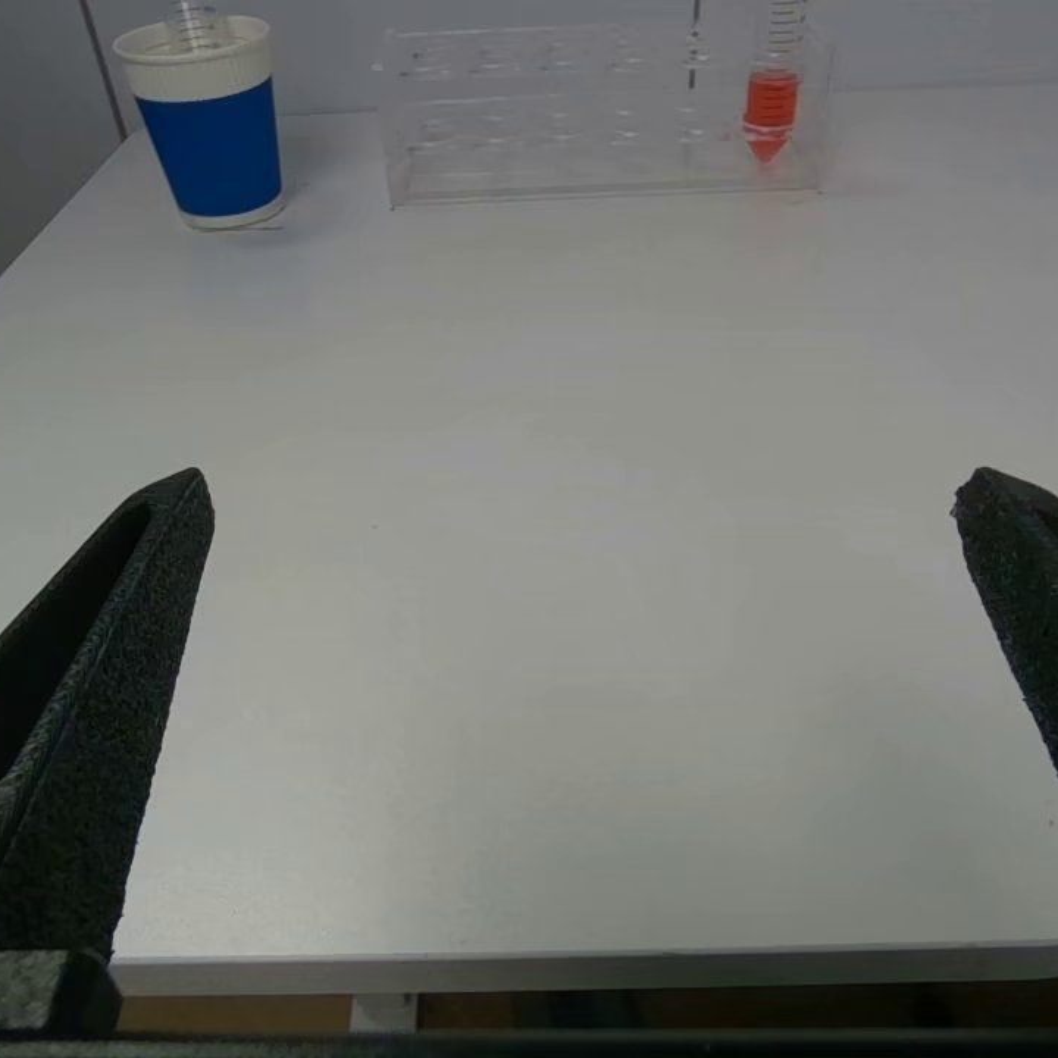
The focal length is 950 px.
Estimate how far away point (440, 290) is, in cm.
45.8
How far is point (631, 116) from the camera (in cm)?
53.7
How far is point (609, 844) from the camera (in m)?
0.233
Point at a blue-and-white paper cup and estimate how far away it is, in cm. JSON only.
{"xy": [212, 118], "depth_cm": 48.6}
